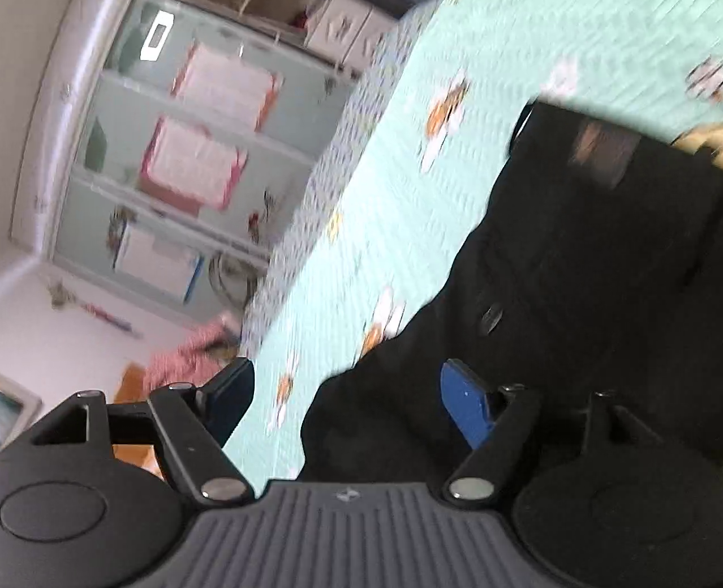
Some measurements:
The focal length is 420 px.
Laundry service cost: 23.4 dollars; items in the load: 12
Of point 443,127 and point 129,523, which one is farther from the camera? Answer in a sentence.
Point 443,127, it's more distant.
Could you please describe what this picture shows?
A dark gripper with two open fingers is over a black garment on a pale green bedspread with a floral pattern, with a cabinet with papers on its panels in the tilted background.
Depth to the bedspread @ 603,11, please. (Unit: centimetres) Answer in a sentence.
I'd say 22.4 cm.
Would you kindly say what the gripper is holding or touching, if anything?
The gripper doesn't seem to be holding anything, though its fingers are close to the black cloth and may be touching it.
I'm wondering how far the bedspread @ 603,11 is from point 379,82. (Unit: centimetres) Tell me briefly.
roughly 81.9 cm
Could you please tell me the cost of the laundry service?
23.4 dollars
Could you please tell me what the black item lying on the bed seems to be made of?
It seems to be made of fabric.
